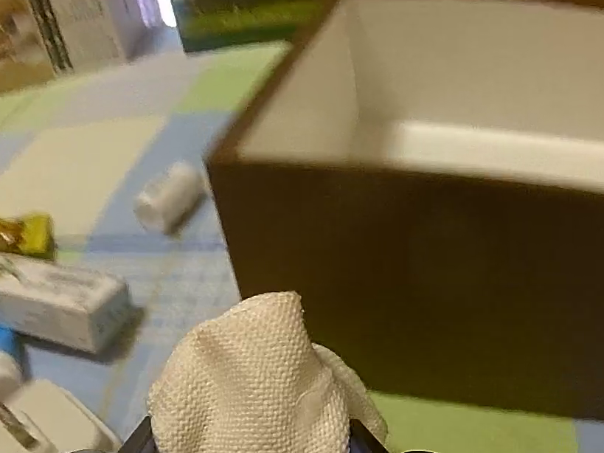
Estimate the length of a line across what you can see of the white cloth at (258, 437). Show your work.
True size ≈ 5.0 cm
Opposite edges: (153, 433), (380, 442)
Size in pixels = √((380 − 153)² + (442 − 433)²) = 227 px
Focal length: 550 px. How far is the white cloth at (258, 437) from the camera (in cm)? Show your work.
Depth = focal length × true size ÷ size in pixels = 550 × 5.0 ÷ 227 = 12.1 cm
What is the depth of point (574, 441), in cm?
20.6
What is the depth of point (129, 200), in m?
0.394
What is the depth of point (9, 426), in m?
0.225
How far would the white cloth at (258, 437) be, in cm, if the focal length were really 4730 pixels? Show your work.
Depth = focal length × true size ÷ size in pixels = 4730 × 5.0 ÷ 227 = 104.2 cm
